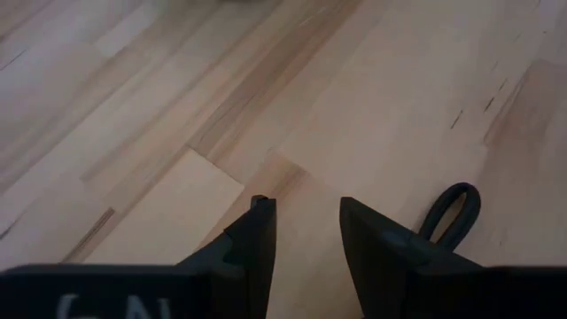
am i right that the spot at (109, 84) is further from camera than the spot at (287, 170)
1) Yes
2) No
1) Yes
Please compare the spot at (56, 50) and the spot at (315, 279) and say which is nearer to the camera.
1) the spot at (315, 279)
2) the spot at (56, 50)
1) the spot at (315, 279)
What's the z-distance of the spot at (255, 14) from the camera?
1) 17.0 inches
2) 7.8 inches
2) 7.8 inches
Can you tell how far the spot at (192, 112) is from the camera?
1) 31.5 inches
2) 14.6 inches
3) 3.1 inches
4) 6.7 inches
4) 6.7 inches
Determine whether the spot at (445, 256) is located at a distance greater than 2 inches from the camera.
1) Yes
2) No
1) Yes
